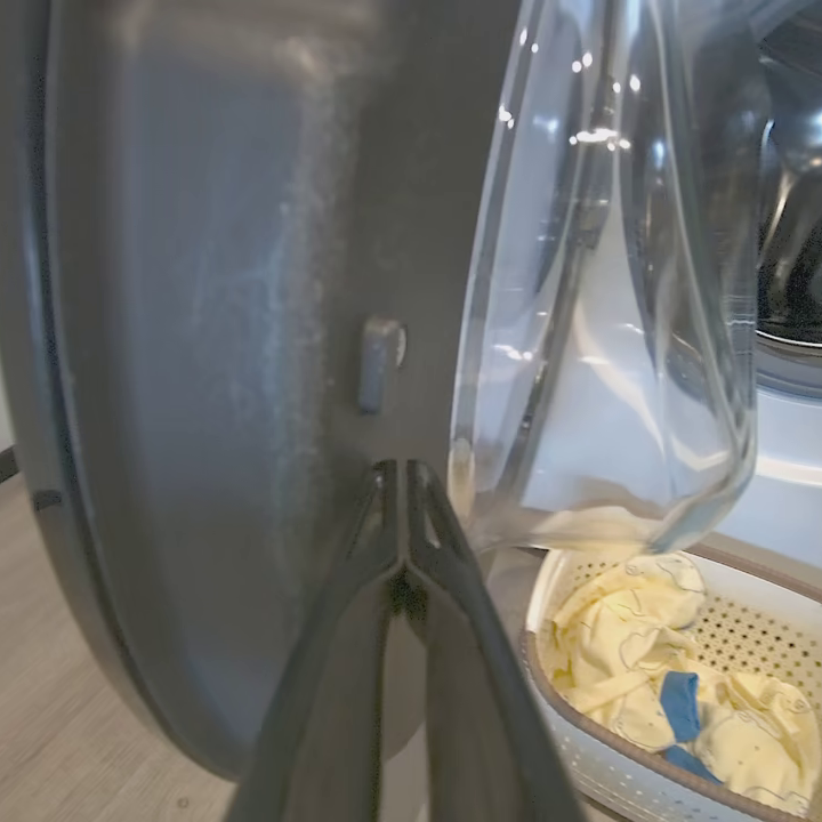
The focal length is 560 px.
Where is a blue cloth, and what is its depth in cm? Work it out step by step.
Location: (678, 686)
Edge pixels: (677, 671), (682, 741)
Size in pixels = sqrt((682 - 677)^2 + (741 - 671)^2) = 70 px
Physical size ≈ 5.9 cm
Distance from the camera = focal length * physical size / size in pixels = 560 * 5.9 / 70 = 47.2 cm
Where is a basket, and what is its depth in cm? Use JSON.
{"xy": [775, 629], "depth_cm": 52.9}
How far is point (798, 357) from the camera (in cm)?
47.2
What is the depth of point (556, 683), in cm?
51.1
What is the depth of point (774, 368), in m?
0.475
